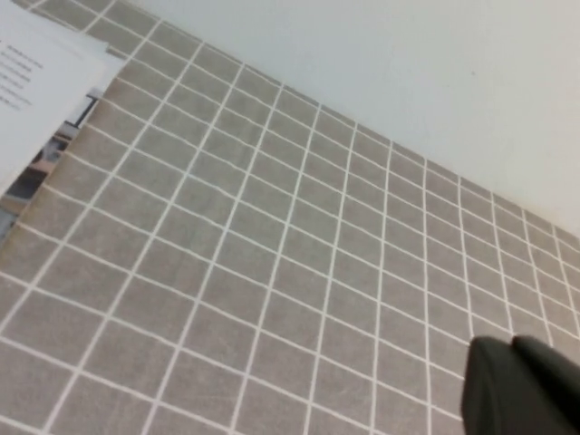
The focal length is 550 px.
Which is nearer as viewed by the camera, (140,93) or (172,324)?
(172,324)

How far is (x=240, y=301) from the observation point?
0.40 meters

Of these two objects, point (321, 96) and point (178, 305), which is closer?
point (178, 305)

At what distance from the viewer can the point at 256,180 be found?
495 millimetres

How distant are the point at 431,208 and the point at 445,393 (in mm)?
225

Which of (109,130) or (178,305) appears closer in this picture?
(178,305)

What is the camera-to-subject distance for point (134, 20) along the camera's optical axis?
56.3cm

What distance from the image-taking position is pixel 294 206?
1.629 ft

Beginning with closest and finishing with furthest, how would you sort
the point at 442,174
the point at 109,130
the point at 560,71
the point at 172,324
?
the point at 172,324
the point at 109,130
the point at 560,71
the point at 442,174

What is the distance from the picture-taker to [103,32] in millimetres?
529

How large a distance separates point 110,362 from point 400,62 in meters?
0.43

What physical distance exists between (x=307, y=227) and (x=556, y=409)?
0.40m

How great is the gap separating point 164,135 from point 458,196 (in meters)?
0.35

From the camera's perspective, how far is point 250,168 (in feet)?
1.65

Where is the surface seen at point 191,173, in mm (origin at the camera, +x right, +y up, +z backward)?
(-81, 47, -463)

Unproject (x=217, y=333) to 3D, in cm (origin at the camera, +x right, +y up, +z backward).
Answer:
(-4.8, -7.1, -37.6)

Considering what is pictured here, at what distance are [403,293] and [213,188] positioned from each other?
193mm

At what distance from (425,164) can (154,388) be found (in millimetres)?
440

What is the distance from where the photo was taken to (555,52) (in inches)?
21.92

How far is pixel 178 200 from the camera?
0.44 meters

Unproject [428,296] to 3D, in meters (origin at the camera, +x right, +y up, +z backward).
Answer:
(0.129, -0.062, -0.506)

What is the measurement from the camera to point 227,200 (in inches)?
18.21

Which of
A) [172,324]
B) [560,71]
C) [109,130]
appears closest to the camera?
[172,324]
